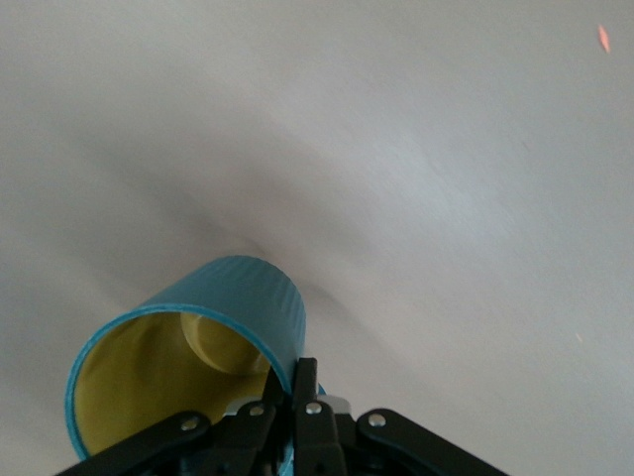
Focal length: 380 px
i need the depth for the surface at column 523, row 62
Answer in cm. About 23.2cm
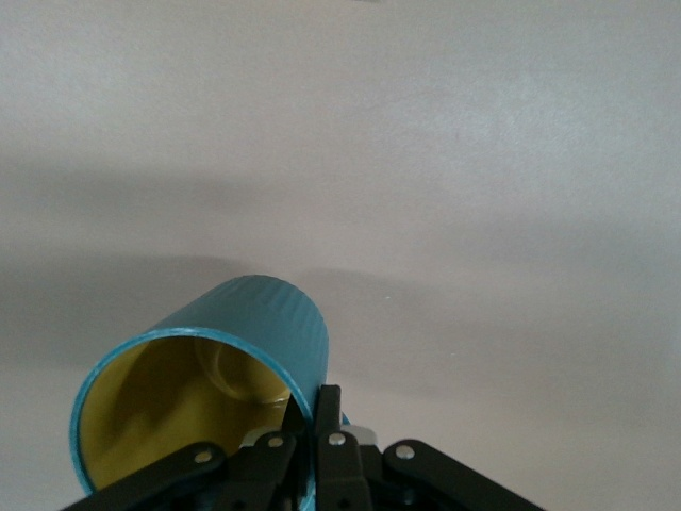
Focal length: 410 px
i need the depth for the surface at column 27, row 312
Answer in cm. About 27.9cm
